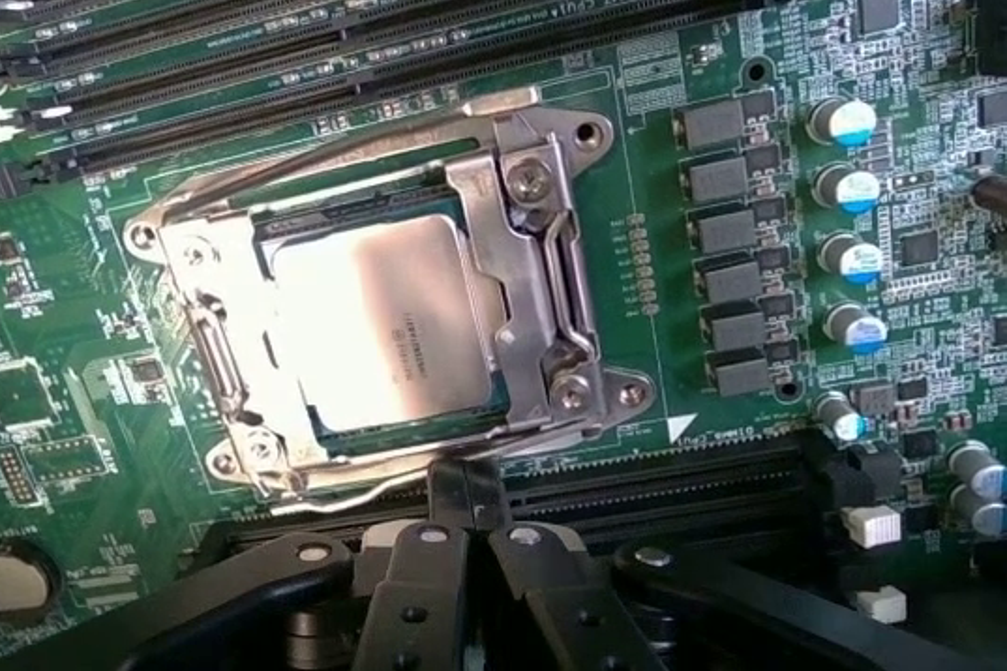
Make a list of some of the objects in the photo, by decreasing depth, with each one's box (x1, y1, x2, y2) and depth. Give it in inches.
1. silver CPU processor: [124, 88, 653, 514]; 5.9 in
2. silver cylindrical capacitor: [814, 392, 868, 442]; 5.9 in
3. white plastic connector: [853, 587, 908, 624]; 5.8 in
4. white plastic connector: [842, 506, 902, 549]; 5.6 in
5. silver cylindrical capacitor: [823, 302, 889, 356]; 5.5 in
6. silver cylindrical capacitor: [818, 232, 883, 285]; 5.4 in
7. silver cylindrical capacitor: [814, 163, 881, 216]; 5.2 in
8. silver cylindrical capacitor: [806, 97, 878, 148]; 5.1 in

